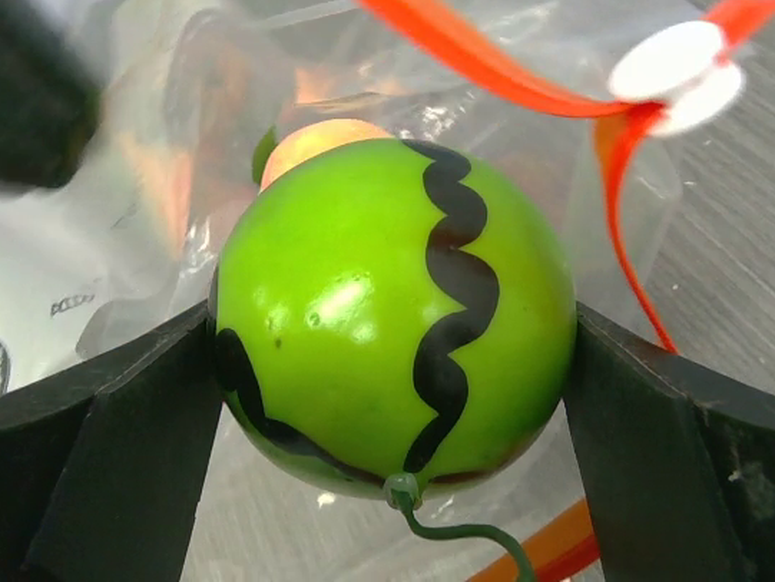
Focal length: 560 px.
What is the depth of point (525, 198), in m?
0.118
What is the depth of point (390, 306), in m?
0.094
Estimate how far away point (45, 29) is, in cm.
8.0
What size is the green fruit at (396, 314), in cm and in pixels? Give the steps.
Actual size ≈ 7.2 cm
Endpoints: (215, 346), (572, 284)
Apparent size = √((572 − 215)² + (346 − 284)²) = 362 px
